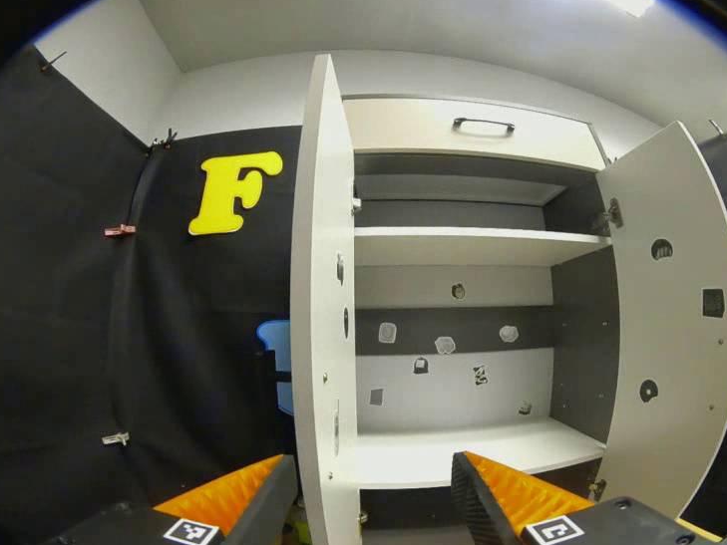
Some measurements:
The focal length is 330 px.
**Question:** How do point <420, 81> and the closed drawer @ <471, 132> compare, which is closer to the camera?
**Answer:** The closed drawer @ <471, 132>

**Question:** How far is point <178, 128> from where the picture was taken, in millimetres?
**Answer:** About 835 mm

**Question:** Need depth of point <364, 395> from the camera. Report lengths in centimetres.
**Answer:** About 53.5 cm

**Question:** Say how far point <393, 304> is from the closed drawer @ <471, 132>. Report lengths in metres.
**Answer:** About 0.354 m

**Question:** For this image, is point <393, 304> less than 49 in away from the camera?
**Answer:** Yes

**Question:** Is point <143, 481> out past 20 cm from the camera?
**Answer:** Yes

